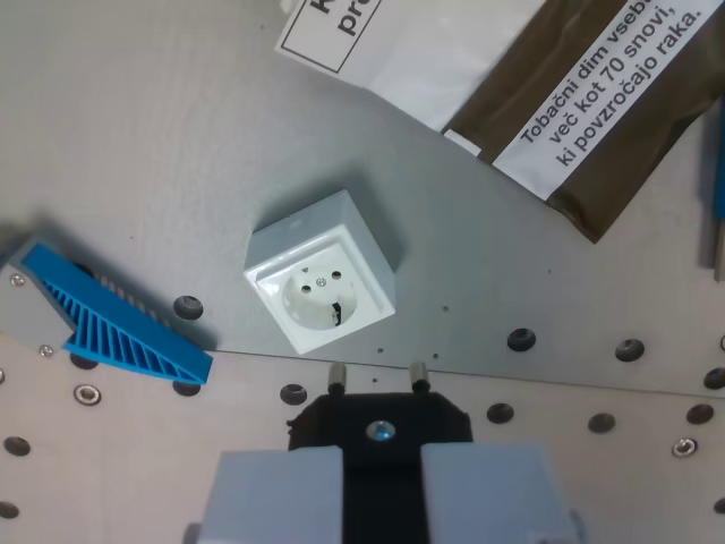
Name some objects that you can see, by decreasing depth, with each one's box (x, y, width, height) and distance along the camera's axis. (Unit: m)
- white power socket: [245, 190, 150, 164], 0.372 m
- brown tobacco pouch: [446, 0, 279, 243], 0.349 m

